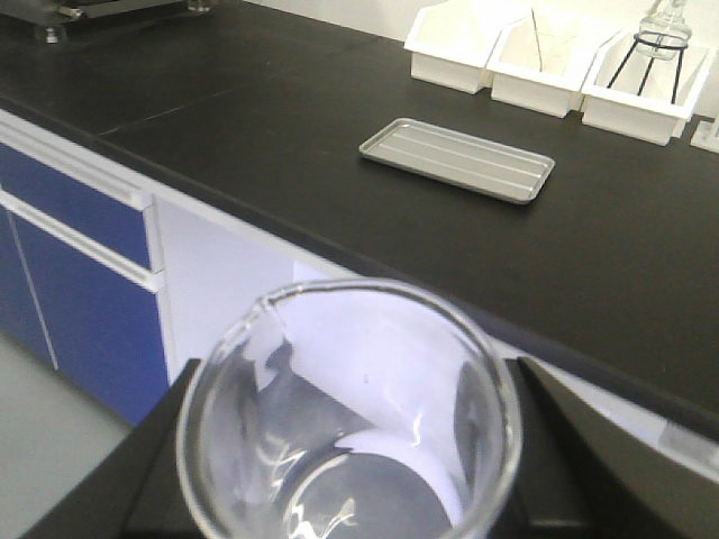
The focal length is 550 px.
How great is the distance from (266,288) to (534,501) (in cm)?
103.6

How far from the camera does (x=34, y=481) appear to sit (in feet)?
3.809

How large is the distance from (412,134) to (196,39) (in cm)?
57.3

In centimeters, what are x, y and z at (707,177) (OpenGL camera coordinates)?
(48.6, 10.2, -78.0)

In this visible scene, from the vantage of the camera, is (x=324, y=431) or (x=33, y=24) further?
(x=33, y=24)

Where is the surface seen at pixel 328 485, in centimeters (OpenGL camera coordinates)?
(-0.6, -5.1, -12.0)

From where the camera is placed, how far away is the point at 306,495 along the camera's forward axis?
0.119 meters

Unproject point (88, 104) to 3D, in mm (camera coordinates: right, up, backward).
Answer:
(-393, 213, -816)

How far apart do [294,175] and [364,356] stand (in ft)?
1.917

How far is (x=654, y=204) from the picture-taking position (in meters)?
0.702

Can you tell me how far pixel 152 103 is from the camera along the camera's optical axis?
837mm

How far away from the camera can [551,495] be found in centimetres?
8.3

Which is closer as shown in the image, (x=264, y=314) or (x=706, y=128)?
(x=264, y=314)

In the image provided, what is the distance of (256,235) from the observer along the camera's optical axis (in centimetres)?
63.4

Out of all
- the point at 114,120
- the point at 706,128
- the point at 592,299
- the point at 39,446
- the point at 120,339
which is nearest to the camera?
the point at 592,299

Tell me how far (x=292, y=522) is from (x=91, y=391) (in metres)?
1.270

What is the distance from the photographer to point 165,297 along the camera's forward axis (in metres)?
0.894

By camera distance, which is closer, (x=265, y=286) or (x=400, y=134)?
(x=400, y=134)

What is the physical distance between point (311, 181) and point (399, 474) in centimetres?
57.9

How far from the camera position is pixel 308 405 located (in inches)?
4.77

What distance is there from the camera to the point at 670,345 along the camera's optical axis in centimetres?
49.1

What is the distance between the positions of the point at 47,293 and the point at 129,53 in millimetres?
498

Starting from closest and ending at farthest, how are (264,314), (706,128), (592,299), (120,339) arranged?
1. (264,314)
2. (592,299)
3. (706,128)
4. (120,339)
